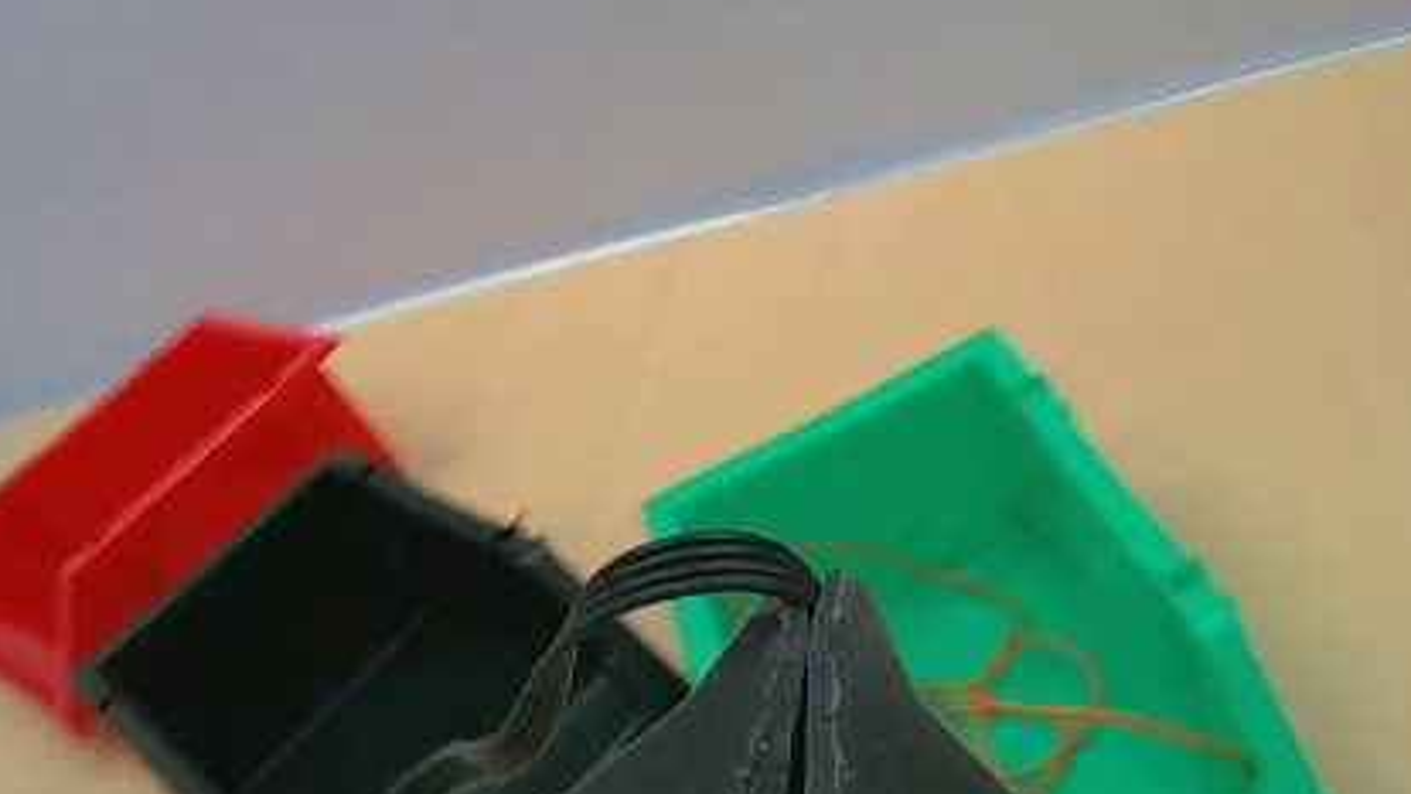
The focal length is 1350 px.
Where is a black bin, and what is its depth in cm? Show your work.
Position in the image: (369, 621)
Edges: (242, 533), (427, 747)
Apparent size = sqrt((427 - 242)^2 + (747 - 533)^2) = 283 px
True size ≈ 10.0 cm
Depth = focal length * true size / apparent size = 1350 * 10.0 / 283 = 47.7 cm
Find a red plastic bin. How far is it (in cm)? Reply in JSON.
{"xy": [151, 431], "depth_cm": 61.6}
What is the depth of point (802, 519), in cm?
41.0
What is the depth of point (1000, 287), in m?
0.559
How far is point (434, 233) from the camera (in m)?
0.724
